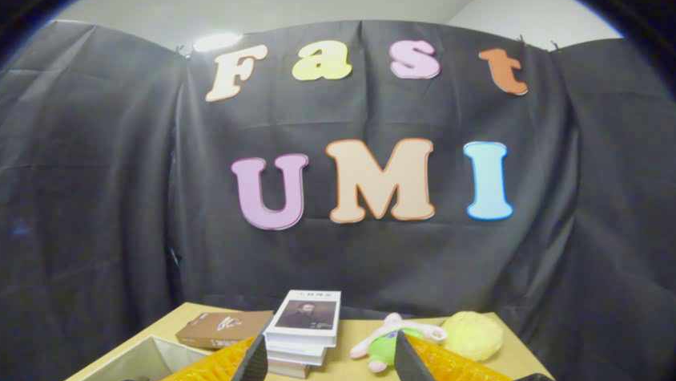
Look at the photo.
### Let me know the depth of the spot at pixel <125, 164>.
78.7 centimeters

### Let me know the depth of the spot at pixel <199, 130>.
106.0 centimeters

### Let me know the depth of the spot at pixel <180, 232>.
98.9 centimeters

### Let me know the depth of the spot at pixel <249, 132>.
103.9 centimeters

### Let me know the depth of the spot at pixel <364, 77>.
97.0 centimeters

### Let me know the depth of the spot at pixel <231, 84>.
108.6 centimeters

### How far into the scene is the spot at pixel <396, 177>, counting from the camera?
90.4 centimeters

